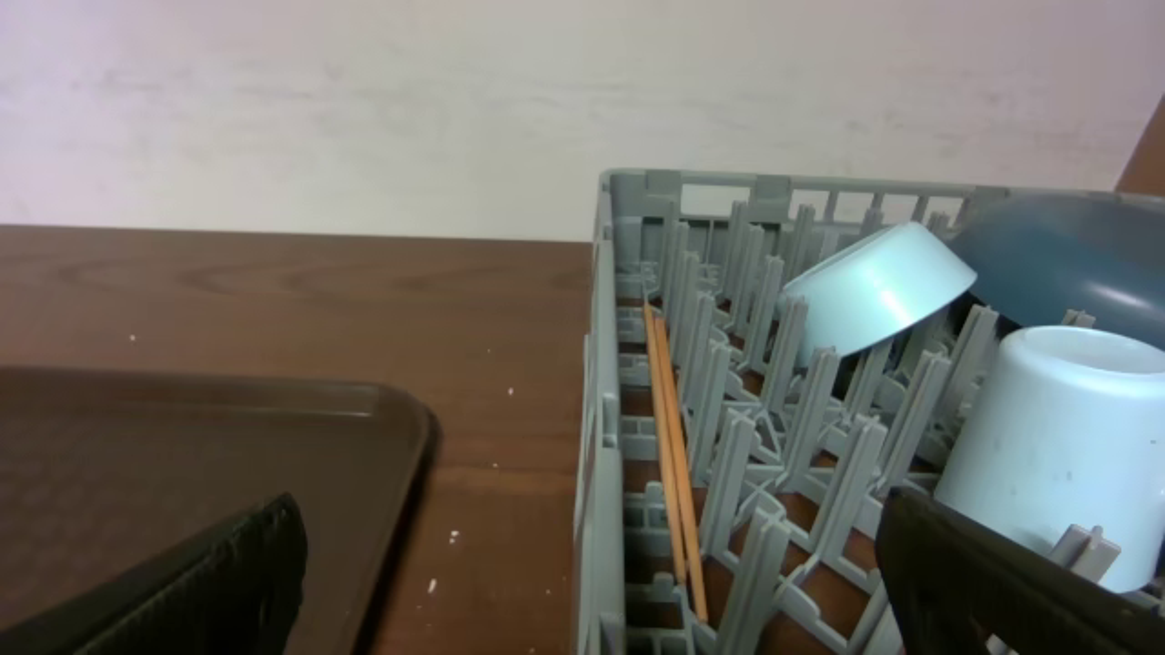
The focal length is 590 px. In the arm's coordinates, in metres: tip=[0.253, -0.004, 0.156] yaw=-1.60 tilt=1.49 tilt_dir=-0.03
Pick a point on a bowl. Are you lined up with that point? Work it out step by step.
Bowl: at (896, 275)
Spot straight below the gripper: below the image
Offset right in the image ≈ 0.177 m
Offset up in the image ≈ 0.234 m
Image right, in the arm's axes = (cos(yaw), sin(yaw)) = (cos(-1.60), sin(-1.60)) = (-0.029, -1.000)
Image up, in the arm's axes = (-sin(yaw), cos(yaw)) = (1.000, -0.029)
Move = offset right · image right + offset up · image up = 0.177 · (-0.029, -1.000) + 0.234 · (1.000, -0.029) = (0.229, -0.184) m
Goal = tip + move = (0.253, -0.004) + (0.229, -0.184) = (0.482, -0.188) m
Length of the move = √(0.229² + (-0.184)²) = 0.294 m
Lined up (within 0.02 m)? 0.294 ≥ 0.02, so no
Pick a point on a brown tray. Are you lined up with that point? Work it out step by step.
Brown tray: at (142, 453)
Spot straight below the gripper: below the image
Offset right in the image ≈ -0.247 m
Offset up in the image ≈ 0.189 m
Image right, in the arm's axes = (cos(yaw), sin(yaw)) = (cos(-1.60), sin(-1.60)) = (-0.029, -1.000)
Image up, in the arm's axes = (-sin(yaw), cos(yaw)) = (1.000, -0.029)
Move = offset right · image right + offset up · image up = -0.247 · (-0.029, -1.000) + 0.189 · (1.000, -0.029) = (0.196, 0.242) m
Goal = tip + move = (0.253, -0.004) + (0.196, 0.242) = (0.449, 0.238) m
Length of the move = √(0.196² + 0.242²) = 0.311 m
Lined up (within 0.02 m)? 0.311 ≥ 0.02, so no
